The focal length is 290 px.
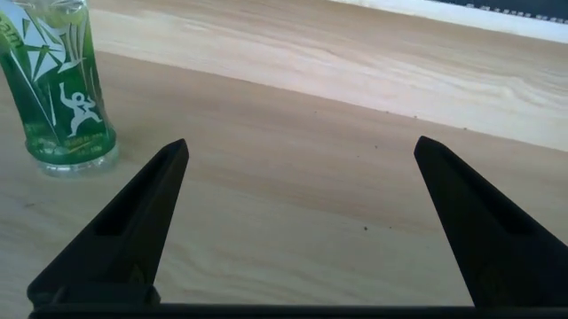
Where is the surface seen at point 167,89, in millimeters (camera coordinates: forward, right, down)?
(458, -185, -112)

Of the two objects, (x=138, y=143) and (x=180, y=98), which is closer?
(x=138, y=143)

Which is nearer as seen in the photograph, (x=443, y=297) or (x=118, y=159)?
(x=443, y=297)

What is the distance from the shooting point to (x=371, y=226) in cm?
28.0

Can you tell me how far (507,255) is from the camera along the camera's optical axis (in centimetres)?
7.3

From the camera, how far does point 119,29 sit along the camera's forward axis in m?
0.504

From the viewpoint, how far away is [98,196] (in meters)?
0.255

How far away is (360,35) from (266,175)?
27.4 cm

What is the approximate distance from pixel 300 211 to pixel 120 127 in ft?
0.820

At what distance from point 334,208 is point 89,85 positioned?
24.6cm

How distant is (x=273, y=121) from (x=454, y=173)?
335mm

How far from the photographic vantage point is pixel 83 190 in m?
0.257

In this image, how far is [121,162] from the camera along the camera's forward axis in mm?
299

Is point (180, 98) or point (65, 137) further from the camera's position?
point (180, 98)

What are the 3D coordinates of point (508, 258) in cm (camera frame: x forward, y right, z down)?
(7.2, 5.7, 2.5)

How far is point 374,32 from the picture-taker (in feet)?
1.410

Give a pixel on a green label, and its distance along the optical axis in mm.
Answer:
(58, 84), 219 mm

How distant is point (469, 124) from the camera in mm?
483
